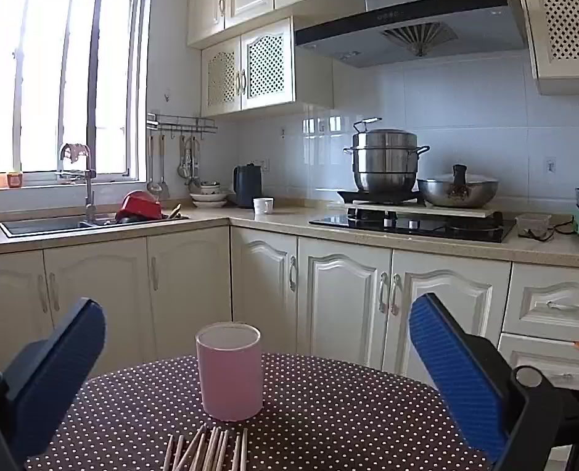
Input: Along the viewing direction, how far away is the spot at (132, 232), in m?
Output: roughly 1.412 meters
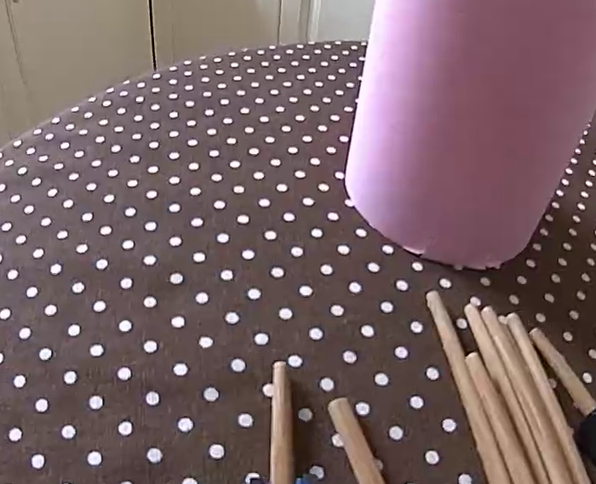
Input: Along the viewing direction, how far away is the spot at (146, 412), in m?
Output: roughly 0.136 meters
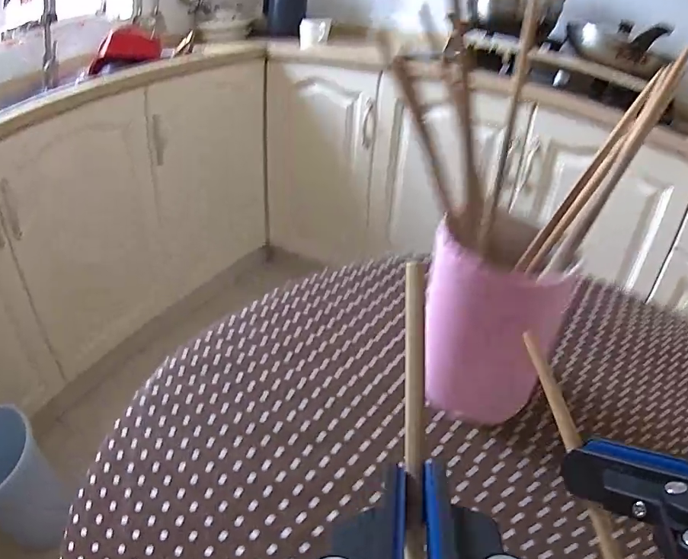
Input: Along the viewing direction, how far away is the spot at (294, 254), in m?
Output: roughly 1.681 meters
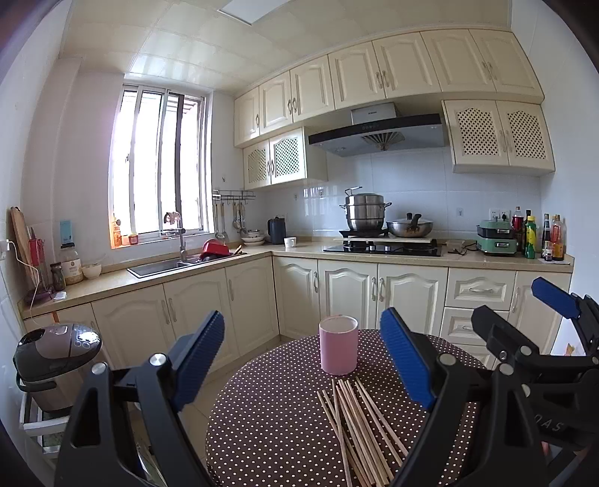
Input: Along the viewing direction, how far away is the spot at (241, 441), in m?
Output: roughly 0.268 meters
